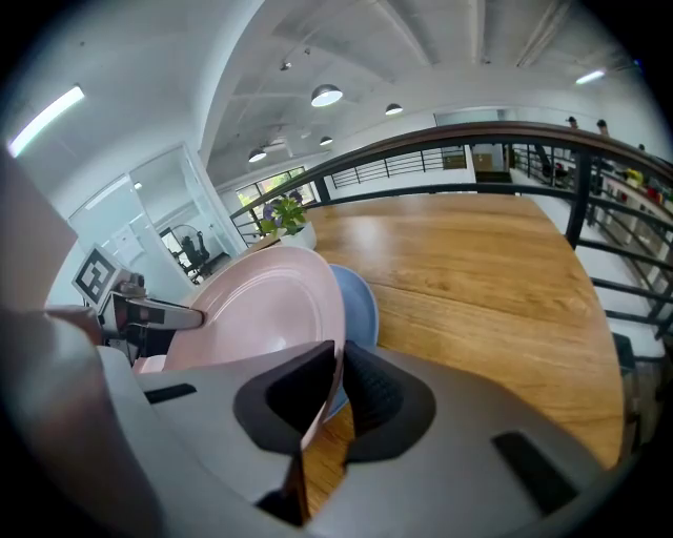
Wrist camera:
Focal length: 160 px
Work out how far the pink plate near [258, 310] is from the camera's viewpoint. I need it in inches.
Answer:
7.1
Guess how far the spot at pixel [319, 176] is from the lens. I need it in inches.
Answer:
33.9
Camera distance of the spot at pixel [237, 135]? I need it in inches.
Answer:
126.4
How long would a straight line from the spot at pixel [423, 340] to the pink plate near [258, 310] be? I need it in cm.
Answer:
19.2
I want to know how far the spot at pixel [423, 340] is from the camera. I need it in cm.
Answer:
14.4
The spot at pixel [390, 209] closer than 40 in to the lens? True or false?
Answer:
True
